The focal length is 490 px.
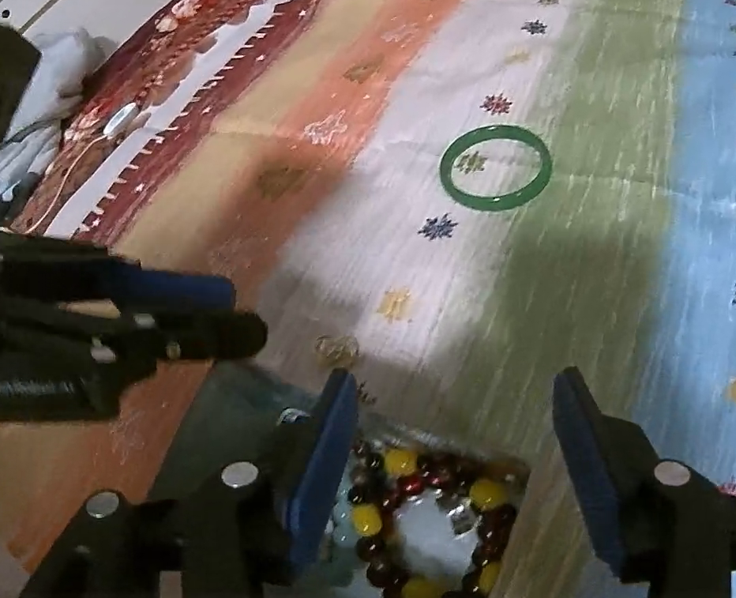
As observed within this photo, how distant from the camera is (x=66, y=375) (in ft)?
0.343

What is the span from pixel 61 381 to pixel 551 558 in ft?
0.644

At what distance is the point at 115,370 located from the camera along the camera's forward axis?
0.119m

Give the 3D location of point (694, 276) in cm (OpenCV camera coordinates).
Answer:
(17.4, -1.0, 21.8)

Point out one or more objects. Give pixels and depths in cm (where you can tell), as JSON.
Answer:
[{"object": "crumpled white cloth", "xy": [62, 68], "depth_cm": 53.8}, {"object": "dark-and-yellow bracelet", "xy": [434, 534]}, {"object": "striped blanket", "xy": [734, 194], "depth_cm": 22.9}]

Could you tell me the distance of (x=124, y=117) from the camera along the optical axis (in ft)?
1.661

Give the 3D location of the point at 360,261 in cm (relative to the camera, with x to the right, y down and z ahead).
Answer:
(-0.5, -2.3, 29.6)

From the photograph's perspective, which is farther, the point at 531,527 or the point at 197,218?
the point at 197,218

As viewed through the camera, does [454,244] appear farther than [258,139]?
No

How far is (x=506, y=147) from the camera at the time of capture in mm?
306

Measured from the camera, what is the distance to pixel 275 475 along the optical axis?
85mm

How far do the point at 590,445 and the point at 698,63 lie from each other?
1.209 feet

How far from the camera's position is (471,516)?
0.651 feet

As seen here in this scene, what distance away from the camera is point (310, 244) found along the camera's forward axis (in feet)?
1.034

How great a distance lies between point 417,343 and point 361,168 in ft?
0.475

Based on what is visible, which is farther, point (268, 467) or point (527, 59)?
point (527, 59)

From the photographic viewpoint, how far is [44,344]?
0.107 m

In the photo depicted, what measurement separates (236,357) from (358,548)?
10.6cm
